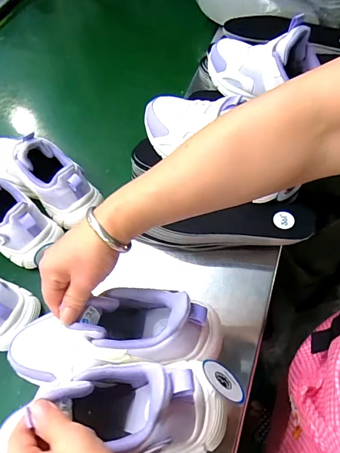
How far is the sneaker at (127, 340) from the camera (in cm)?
36.9
